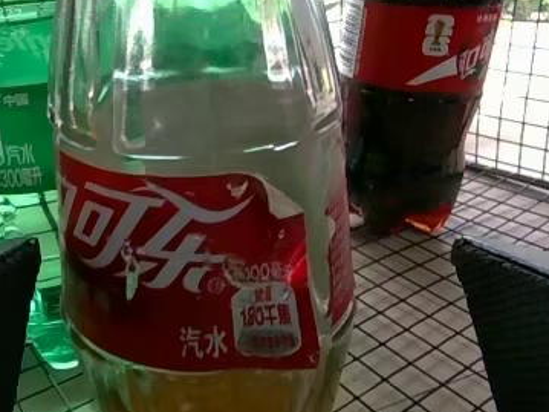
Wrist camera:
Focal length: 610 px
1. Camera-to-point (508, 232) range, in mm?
Approx. 310 mm
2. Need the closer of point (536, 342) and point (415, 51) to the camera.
Point (536, 342)
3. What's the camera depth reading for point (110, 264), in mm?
Approx. 90 mm
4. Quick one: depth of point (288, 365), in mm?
Approx. 97 mm
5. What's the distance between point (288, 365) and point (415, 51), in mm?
Approx. 197 mm
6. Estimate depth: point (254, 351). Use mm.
Approx. 94 mm
